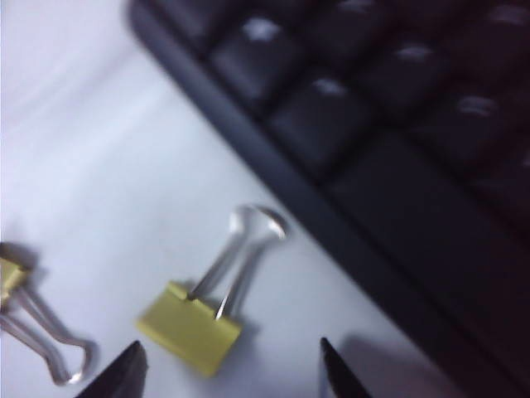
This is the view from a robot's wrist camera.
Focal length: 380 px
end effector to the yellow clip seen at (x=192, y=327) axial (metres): 0.01
